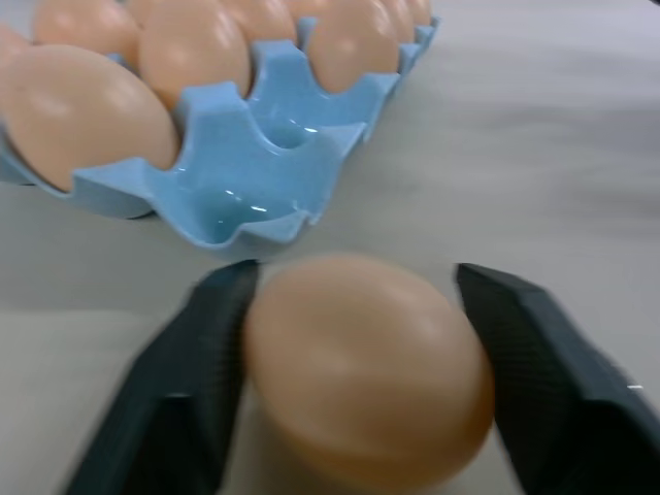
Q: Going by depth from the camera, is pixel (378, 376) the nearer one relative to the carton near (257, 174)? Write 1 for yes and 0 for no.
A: 1
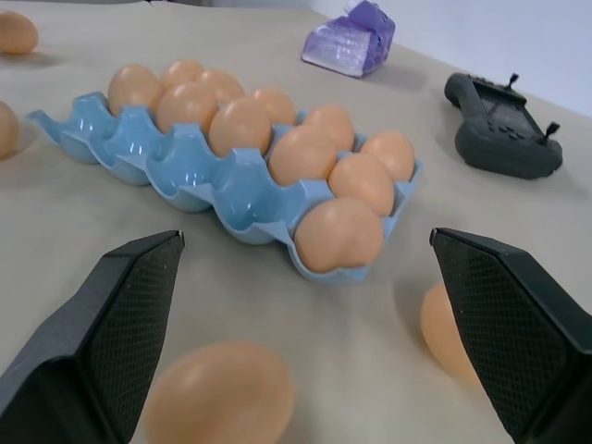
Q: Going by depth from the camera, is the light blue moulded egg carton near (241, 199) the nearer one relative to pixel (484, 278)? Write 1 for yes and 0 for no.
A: 0
